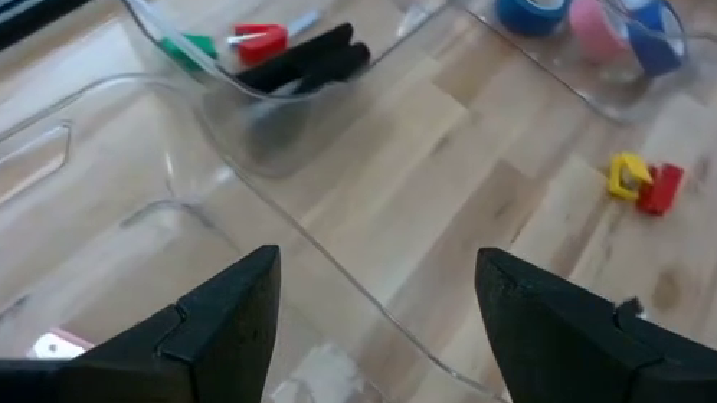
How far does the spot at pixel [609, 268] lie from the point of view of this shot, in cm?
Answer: The range from the camera to the spot at pixel [609, 268] is 35.0 cm.
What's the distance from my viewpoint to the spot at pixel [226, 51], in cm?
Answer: Seen from the camera, the spot at pixel [226, 51] lies at a depth of 35.8 cm.
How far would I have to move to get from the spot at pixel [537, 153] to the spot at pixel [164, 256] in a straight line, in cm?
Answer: The distance from the spot at pixel [537, 153] to the spot at pixel [164, 256] is 29.1 cm.
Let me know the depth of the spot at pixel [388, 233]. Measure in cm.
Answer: Seen from the camera, the spot at pixel [388, 233] lies at a depth of 32.5 cm.
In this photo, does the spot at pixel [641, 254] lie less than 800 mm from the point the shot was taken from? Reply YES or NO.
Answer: YES
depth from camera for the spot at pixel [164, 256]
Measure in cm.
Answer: The distance from the camera to the spot at pixel [164, 256] is 28.6 cm.
